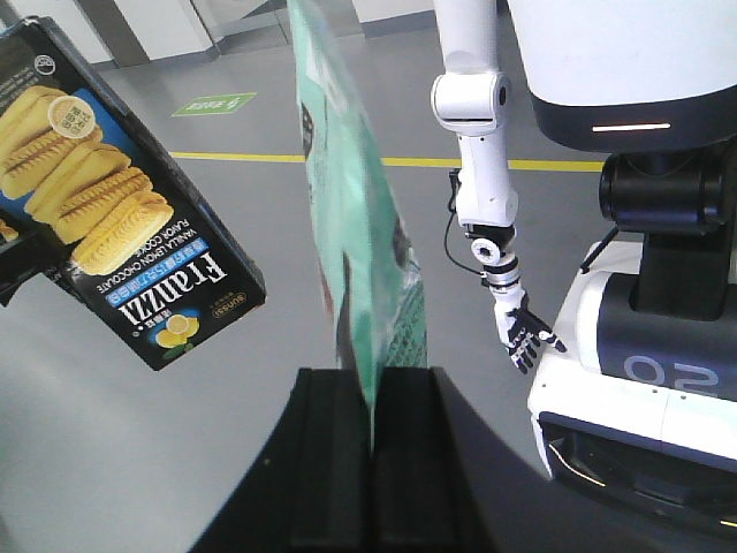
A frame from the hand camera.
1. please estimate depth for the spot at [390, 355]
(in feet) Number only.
0.4
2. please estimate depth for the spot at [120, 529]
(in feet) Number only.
4.8
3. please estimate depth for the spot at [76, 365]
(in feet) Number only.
6.9
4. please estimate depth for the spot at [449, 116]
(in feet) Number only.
2.6
